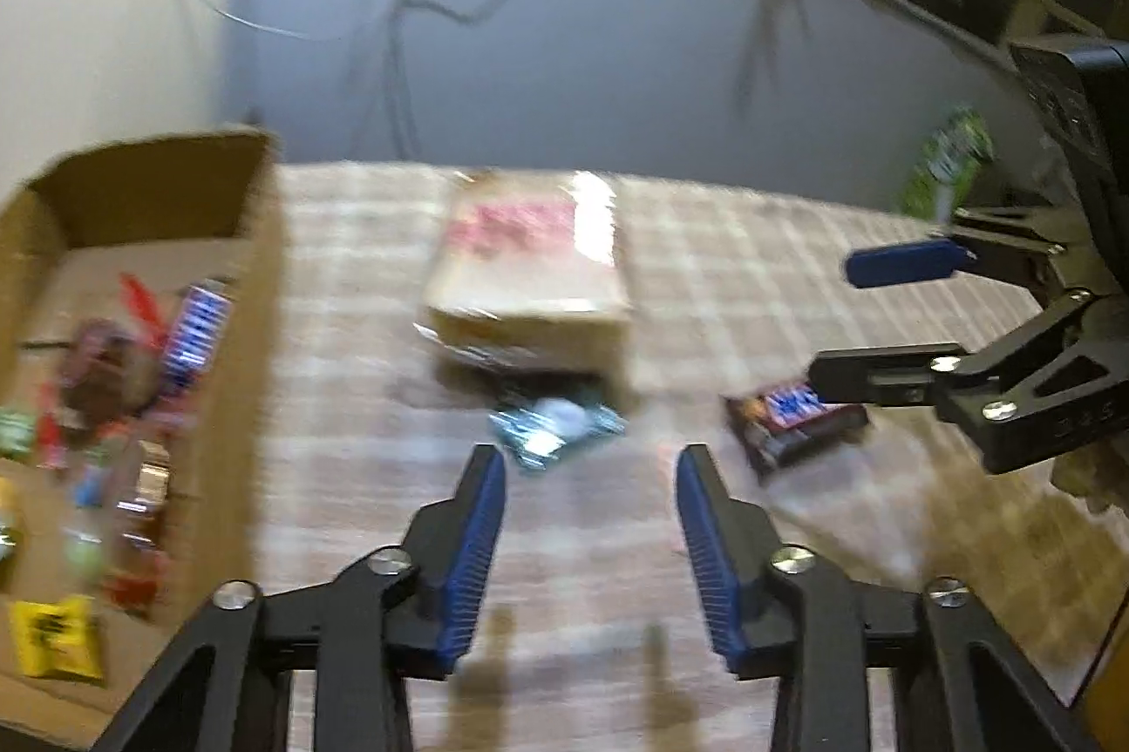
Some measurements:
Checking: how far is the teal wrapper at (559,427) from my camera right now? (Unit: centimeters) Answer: Around 20.6 centimeters.
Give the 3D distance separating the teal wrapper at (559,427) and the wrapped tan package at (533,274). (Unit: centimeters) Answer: Around 6.2 centimeters.
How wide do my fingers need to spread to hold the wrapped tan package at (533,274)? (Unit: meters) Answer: Around 0.083 meters.
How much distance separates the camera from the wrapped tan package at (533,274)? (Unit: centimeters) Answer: Around 21.4 centimeters.
